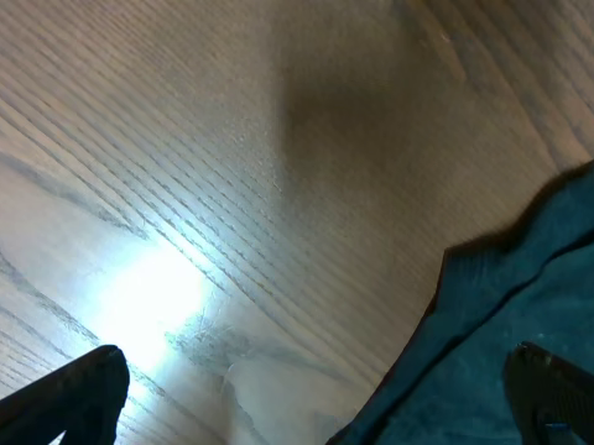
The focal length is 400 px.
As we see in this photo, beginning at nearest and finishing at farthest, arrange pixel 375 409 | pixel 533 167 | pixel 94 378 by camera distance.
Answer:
pixel 94 378 → pixel 533 167 → pixel 375 409

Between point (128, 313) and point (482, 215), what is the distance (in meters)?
0.217

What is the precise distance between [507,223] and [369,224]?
0.283ft

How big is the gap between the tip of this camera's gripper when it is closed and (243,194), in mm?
145

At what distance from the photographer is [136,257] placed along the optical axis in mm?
232

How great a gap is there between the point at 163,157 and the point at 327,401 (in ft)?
0.583

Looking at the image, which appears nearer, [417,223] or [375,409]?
[417,223]

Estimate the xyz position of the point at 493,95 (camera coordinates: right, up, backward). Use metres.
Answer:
(0.112, 0.072, -0.223)

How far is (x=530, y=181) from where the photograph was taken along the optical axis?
233mm

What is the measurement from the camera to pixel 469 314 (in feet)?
0.806

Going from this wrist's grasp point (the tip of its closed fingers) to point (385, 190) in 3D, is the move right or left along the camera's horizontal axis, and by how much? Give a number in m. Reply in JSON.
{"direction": "right", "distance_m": 0.047}

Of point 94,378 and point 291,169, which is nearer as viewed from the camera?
point 94,378

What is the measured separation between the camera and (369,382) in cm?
25.3

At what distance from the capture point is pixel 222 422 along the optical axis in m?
0.253

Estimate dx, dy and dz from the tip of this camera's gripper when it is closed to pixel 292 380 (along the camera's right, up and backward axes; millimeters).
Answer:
(-6, -64, -155)

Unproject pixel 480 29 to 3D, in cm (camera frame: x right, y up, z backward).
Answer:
(10.2, 10.7, -21.6)

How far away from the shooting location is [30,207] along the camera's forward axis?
0.224 meters

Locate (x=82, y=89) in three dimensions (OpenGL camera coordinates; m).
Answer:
(-0.112, 0.069, -0.214)

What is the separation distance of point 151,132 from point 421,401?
9.06 inches

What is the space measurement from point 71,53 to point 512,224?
0.264m

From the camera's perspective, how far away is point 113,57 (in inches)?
8.33

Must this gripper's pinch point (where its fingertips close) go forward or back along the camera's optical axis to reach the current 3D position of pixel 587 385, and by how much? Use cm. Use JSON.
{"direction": "back", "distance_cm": 2.8}

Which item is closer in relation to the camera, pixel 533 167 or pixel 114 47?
pixel 114 47

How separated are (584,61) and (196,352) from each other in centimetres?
28.5

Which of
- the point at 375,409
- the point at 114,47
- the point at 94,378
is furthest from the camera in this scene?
the point at 375,409

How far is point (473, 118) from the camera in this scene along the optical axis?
225mm

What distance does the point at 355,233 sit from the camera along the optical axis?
235 millimetres
